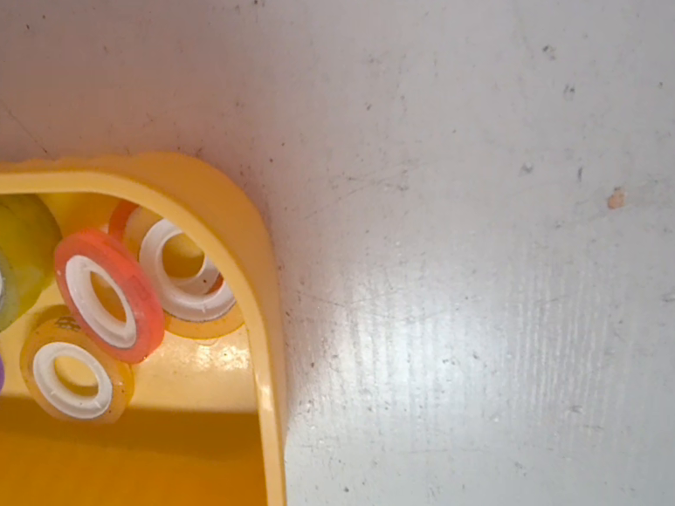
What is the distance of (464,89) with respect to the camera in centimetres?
19.6

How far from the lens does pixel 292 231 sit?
21.8 cm

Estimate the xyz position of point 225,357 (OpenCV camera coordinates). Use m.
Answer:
(-0.048, 0.041, 0.240)

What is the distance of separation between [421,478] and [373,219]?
0.354 ft

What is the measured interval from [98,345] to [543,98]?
180 millimetres

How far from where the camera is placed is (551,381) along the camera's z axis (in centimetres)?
22.9

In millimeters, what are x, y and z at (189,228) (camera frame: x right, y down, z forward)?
(-39, -6, 151)

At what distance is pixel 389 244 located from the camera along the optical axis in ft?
0.708

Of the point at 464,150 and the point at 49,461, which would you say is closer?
the point at 464,150

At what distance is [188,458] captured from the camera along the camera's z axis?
0.262m

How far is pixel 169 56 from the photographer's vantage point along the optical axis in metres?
0.200

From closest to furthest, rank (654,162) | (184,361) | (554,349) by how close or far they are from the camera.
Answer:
(654,162) → (554,349) → (184,361)

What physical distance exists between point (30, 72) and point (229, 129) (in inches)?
3.14

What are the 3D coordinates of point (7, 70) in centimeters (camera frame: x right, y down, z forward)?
(-12.6, -6.6, 20.8)

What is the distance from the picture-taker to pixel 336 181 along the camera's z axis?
0.210 metres

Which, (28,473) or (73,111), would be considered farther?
(28,473)

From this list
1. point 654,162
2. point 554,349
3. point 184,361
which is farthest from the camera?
point 184,361

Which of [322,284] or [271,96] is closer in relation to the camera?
[271,96]

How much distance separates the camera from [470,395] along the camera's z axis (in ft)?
0.768

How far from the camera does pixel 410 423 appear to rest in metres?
0.242

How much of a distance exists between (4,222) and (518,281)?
0.183 m

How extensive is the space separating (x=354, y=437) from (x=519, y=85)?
0.448 ft

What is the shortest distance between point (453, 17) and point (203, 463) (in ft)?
0.640
